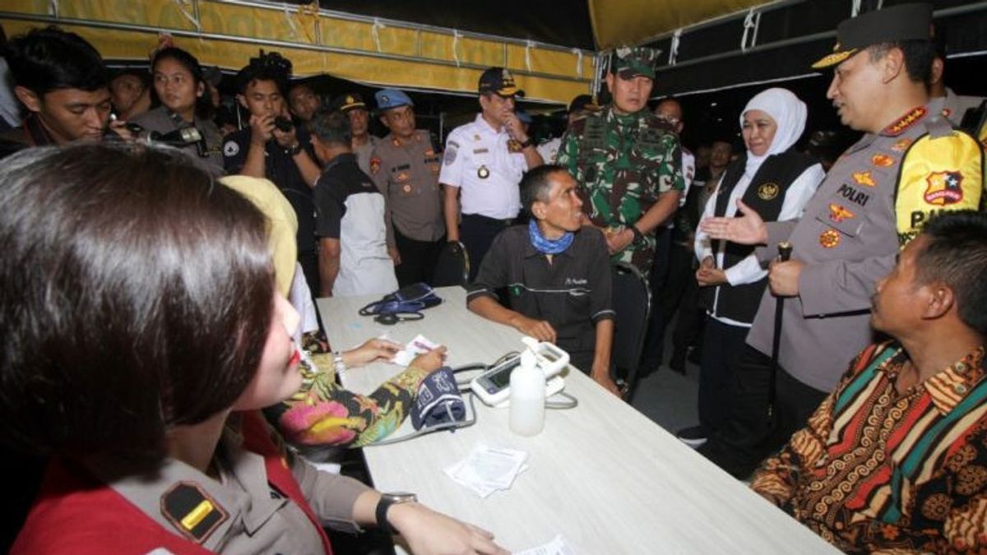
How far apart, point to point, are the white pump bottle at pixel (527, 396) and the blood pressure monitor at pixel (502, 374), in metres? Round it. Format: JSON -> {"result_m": 0.17}
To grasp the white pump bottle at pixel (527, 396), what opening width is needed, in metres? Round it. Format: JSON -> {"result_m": 0.06}
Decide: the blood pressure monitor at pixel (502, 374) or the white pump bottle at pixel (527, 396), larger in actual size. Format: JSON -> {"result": "blood pressure monitor"}
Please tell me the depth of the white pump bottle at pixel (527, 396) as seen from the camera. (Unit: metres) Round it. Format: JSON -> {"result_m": 1.04}
